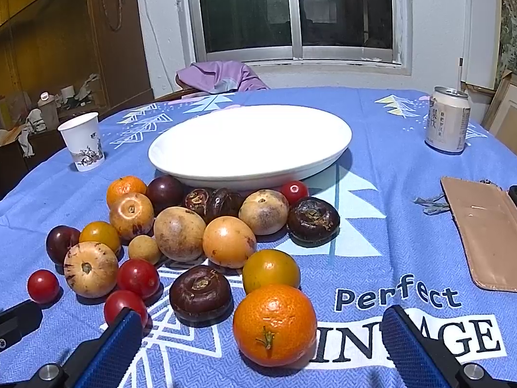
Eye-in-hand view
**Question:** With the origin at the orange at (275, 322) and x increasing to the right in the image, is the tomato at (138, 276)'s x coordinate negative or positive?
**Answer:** Negative.

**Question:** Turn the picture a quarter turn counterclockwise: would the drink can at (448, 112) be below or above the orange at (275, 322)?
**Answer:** Above.

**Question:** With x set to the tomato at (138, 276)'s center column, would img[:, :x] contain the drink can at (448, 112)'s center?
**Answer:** No.

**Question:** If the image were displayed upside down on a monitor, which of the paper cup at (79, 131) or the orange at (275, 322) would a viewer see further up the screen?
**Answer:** The orange.

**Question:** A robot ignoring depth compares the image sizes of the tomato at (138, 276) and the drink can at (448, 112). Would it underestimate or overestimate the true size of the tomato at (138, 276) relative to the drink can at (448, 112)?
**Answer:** Overestimate.

